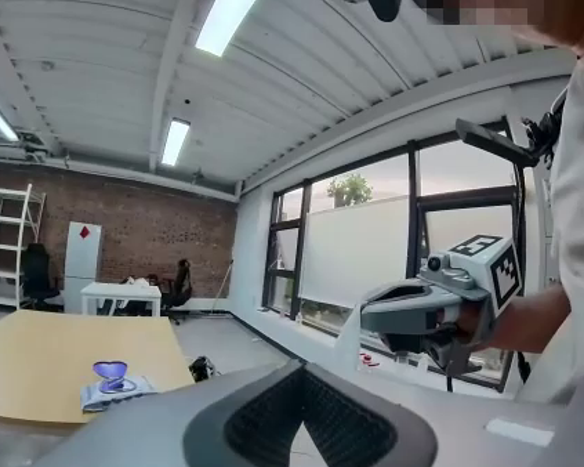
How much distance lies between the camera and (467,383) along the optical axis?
44.26 inches

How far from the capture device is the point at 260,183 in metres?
4.008

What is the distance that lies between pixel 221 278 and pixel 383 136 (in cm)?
417.9

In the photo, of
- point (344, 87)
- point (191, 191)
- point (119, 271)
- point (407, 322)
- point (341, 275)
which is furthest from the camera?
point (191, 191)

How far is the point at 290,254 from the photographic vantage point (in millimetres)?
3647

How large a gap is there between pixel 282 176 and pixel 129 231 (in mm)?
3114

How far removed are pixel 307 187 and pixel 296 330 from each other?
7.318 feet

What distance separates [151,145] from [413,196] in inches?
139.51

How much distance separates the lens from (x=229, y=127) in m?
2.715

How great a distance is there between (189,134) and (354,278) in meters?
3.086

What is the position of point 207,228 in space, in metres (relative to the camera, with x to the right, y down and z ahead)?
(-1.876, -0.133, 4.511)

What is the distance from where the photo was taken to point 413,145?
199.4 cm

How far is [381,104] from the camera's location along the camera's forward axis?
6.354 feet

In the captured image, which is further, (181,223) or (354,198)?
(181,223)

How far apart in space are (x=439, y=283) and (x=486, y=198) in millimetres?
1885

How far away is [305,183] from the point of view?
345.8cm

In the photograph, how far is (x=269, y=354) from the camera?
258.7 centimetres

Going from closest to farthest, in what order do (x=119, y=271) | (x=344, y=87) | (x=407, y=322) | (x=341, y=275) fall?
(x=407, y=322)
(x=344, y=87)
(x=341, y=275)
(x=119, y=271)

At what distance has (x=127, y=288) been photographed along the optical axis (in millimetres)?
2005

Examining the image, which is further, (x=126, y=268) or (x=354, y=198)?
(x=126, y=268)

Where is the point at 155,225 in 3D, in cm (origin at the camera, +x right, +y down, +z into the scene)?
(-275.2, -21.1, 383.0)

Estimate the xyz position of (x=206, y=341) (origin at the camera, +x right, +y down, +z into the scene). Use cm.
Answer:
(-131.2, 160.4, 275.8)
